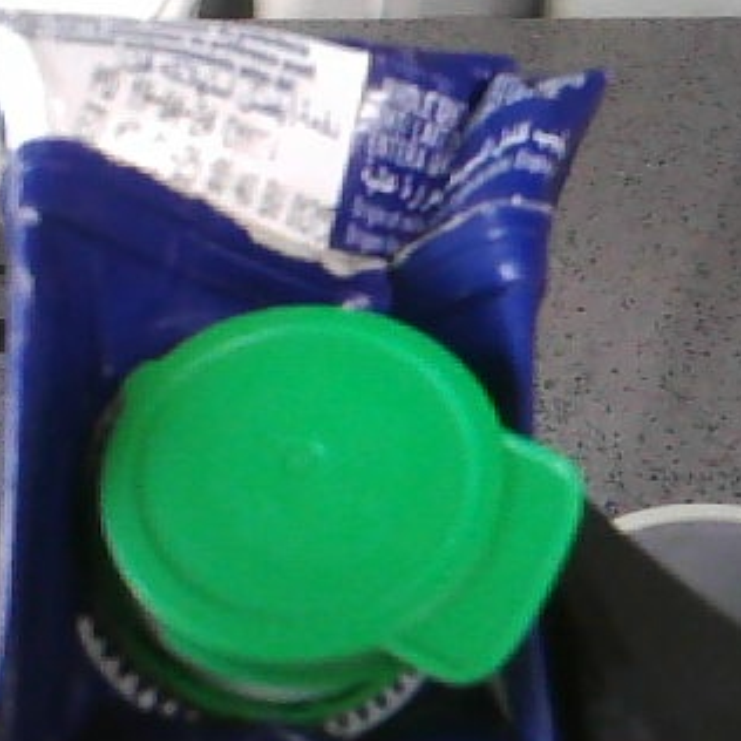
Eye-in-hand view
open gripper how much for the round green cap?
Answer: Around 33 mm.
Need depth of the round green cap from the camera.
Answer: Around 78 mm.
